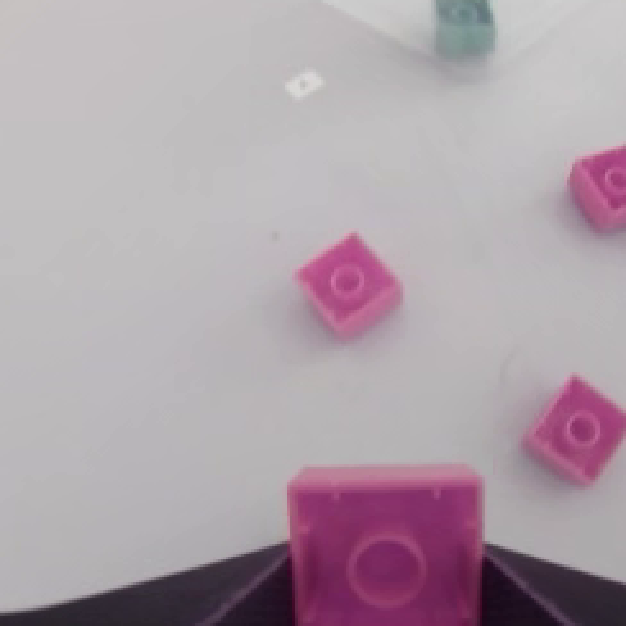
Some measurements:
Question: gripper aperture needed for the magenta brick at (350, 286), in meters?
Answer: about 0.03 meters

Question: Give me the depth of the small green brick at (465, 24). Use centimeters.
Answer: about 25 centimeters

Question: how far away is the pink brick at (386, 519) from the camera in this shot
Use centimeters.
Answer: about 9 centimeters

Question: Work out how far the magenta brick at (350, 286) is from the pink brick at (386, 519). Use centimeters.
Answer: about 16 centimeters

